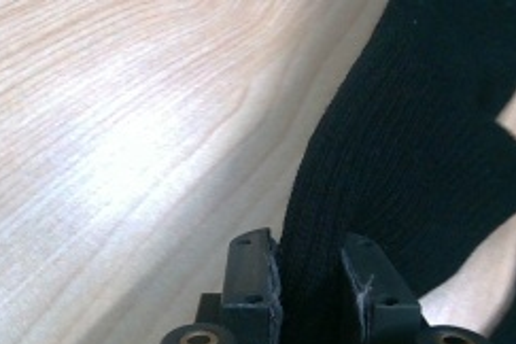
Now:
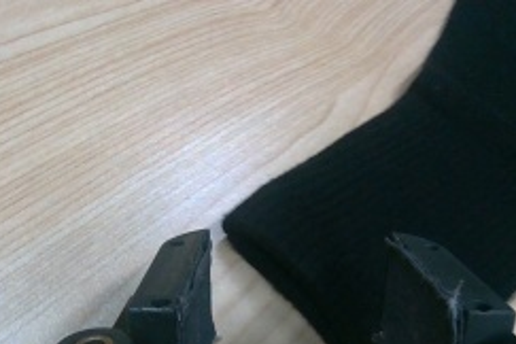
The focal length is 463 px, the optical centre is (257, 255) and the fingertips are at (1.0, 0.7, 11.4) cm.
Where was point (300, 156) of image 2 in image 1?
[219, 148]
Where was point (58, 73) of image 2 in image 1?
out of view
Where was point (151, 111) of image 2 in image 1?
[58, 111]
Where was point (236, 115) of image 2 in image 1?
[150, 109]
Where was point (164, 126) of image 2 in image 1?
[74, 127]
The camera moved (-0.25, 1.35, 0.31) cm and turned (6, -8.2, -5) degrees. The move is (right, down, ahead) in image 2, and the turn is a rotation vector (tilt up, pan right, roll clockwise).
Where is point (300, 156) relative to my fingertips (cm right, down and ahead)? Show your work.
Same point in image 1: (219, 148)
Lens distortion: small
With the camera's turn undone = (219, 148) rotated by (-6, 8.2, 5) degrees = (293, 198)
Shift in y = 198 - 156 = 42 px
Pixels from centre = 198 - 255 = -57 px
Depth = (focal length * move down - pixels from centre * move ahead) / shift = (463 * 1.35 - (-57) * 0.31) / 42 = (625.05 - (-17.67)) / 42 = 642.72 / 42 = 15.3 cm
Right of the camera = (x - centre x) * depth / focal length = (300 - 257) * 15.3 / 463 = 1.4 cm
Down from the camera = (y - centre y) * depth / focal length = (156 - 255) * 15.3 / 463 = -3.3 cm
From the fingertips = (right, down, depth) - fingertips = (1.4, -3.3, 15.3) - (1.0, 0.7, 11.4) = (0.4, -4.0, 3.9) cm
Between the fingers? no
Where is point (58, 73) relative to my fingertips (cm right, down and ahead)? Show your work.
Same point in image 1: out of view, so can't triangulate
Depth by eye ≈ 14.8 cm
Right of the camera = (x - centre x) * depth / focal length = (58 - 257) * 14.8 / 463 = -6.4 cm
Down from the camera = (y - centre y) * depth / focal length = (73 - 255) * 14.8 / 463 = -5.8 cm
From the fingertips = (right, down, depth) - fingertips = (-6.4, -5.8, 14.8) - (1.0, 0.7, 11.4) = (-7.4, -6.5, 3.4) cm
Between the fingers? no
